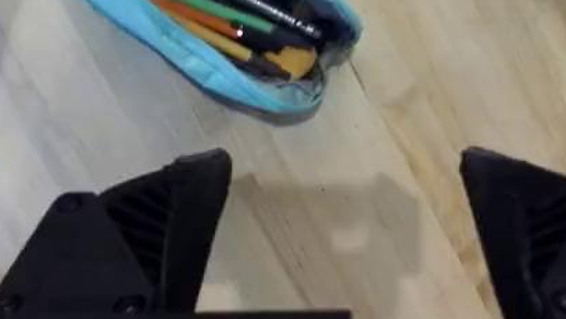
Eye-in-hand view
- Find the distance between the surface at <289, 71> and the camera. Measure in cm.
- 39.4 centimetres
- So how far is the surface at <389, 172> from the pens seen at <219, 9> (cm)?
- 19.6 centimetres
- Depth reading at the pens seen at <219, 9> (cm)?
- 38.4 centimetres
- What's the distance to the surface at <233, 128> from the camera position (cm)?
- 42.6 centimetres
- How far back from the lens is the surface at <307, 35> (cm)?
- 39.8 centimetres
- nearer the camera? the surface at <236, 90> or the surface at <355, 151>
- the surface at <236, 90>
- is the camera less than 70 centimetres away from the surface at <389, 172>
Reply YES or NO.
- YES
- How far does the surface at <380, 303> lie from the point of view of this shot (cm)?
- 43.8 centimetres
